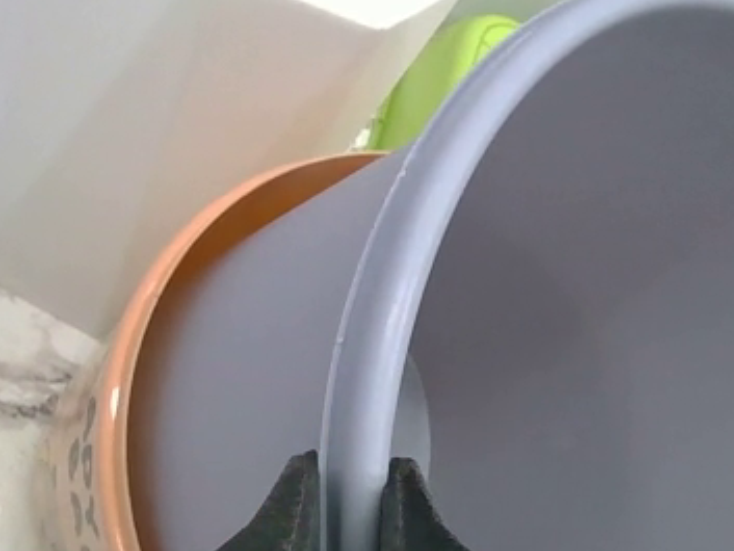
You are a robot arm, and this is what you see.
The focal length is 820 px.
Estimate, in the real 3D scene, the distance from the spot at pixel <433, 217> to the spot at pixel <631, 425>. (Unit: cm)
18.8 cm
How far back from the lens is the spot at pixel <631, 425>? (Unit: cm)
29.3 cm
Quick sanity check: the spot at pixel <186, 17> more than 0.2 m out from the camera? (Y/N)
Y
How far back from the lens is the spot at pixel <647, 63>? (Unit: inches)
8.3 in
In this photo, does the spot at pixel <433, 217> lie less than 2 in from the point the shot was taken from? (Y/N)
N
